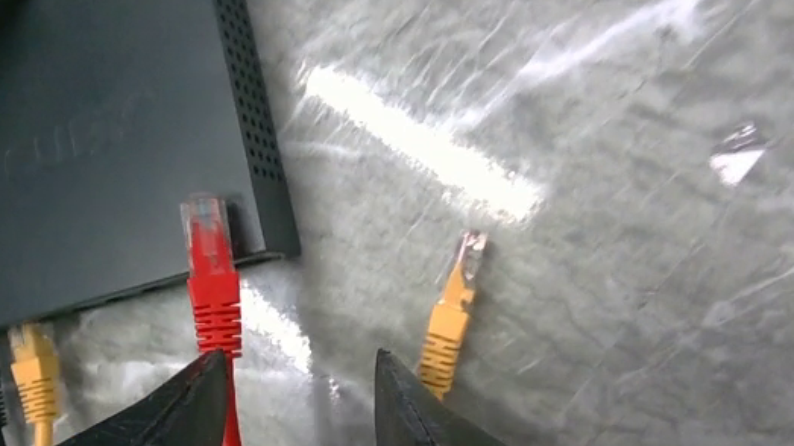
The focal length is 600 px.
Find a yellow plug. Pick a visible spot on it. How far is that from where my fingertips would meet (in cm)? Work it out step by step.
Where the fingertips would meet: pixel (298, 367), depth ≈ 14.9 cm
Yellow plug: pixel (37, 360), depth ≈ 20.1 cm
Ahead = object depth − fingertip depth = 20.1 − 14.9 = 5.2 cm
Right of the fingertips ≈ -9.0 cm
Down from the fingertips ≈ 0.4 cm
Distance = √(ahead² + right² + down²) = √(5.2² + (-9.0)² + 0.4²) = 10.4 cm
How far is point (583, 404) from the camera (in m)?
0.155
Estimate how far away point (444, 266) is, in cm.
16.8
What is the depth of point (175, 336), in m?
0.201
